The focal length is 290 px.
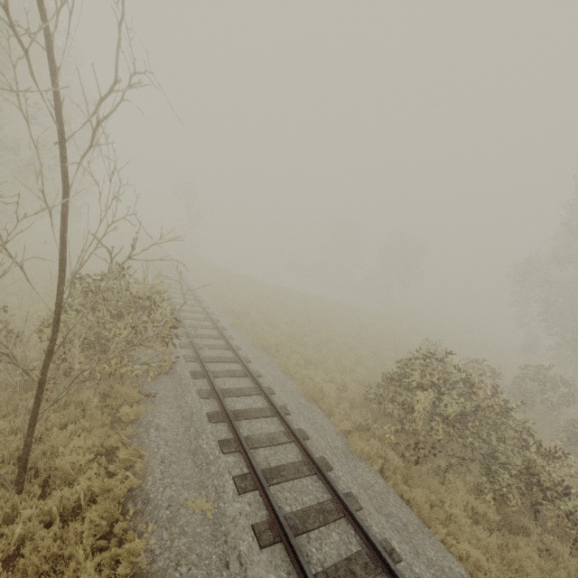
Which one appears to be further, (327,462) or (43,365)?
(327,462)

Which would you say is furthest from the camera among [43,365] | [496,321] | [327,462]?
[496,321]

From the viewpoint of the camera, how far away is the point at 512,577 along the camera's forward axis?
5914mm

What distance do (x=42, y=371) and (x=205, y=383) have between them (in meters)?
4.93

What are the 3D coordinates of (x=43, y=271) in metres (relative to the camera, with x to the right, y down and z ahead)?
(-12.67, -0.91, 14.94)

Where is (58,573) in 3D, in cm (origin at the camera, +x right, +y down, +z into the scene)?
(-343, 423, 430)

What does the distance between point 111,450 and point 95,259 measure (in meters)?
17.1

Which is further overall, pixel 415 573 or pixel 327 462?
pixel 327 462

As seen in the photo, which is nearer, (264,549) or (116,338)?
(264,549)

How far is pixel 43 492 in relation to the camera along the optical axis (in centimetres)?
537

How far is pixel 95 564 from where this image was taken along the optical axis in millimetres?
4270

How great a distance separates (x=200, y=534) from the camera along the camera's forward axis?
4.95m

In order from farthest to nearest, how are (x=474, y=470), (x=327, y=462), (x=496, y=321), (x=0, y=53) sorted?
(x=496, y=321), (x=0, y=53), (x=474, y=470), (x=327, y=462)

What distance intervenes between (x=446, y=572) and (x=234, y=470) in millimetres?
4538

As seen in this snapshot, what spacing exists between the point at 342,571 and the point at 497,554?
4235mm

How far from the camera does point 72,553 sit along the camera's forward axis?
4406 mm

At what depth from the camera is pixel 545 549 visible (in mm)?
7176

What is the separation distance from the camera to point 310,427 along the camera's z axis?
855 cm

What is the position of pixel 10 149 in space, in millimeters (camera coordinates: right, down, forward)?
(-11930, -5975, 12375)

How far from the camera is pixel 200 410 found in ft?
25.5

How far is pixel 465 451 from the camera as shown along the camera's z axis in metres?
10.3
